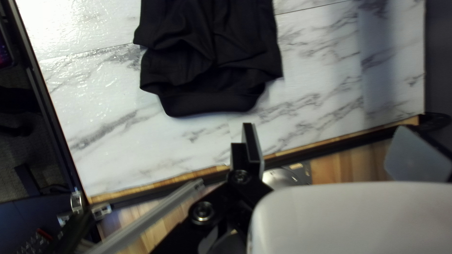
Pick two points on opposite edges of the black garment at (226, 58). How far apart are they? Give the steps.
Physical span: about 25.7 cm
Edges: (142, 58), (280, 58)
Span in pixels = 280 - 142 = 138 px
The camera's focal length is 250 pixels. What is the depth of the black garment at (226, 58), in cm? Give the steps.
Depth = focal length * physical span / span in pixels = 250 * 25.7 / 138 = 46.6 cm
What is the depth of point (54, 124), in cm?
45.5
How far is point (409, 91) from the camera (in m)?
0.569
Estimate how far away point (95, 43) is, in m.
0.437
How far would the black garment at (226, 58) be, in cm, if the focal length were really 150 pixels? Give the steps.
Depth = focal length * physical span / span in pixels = 150 * 25.7 / 138 = 27.9 cm
